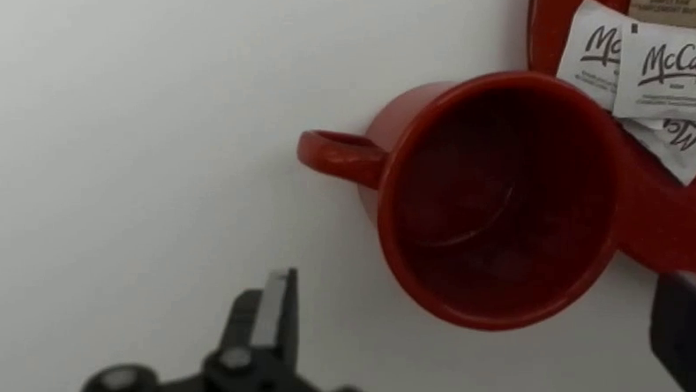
the empty cup near x=503, y=196 depth from viewpoint ... 29.1 cm.
the spot at x=685, y=320 depth from viewpoint ... 14.5 cm.
the spot at x=196, y=95 depth from viewpoint ... 27.8 cm.
the spot at x=387, y=346 depth from viewpoint ... 31.4 cm.
the spot at x=688, y=71 depth from viewpoint ... 29.3 cm.
the spot at x=480, y=299 depth from viewpoint ... 22.6 cm.
Euclidean the spot at x=196, y=95–the empty cup near x=503, y=196 ... 14.2 cm.
the spot at x=442, y=64 depth from viewpoint ... 29.2 cm.
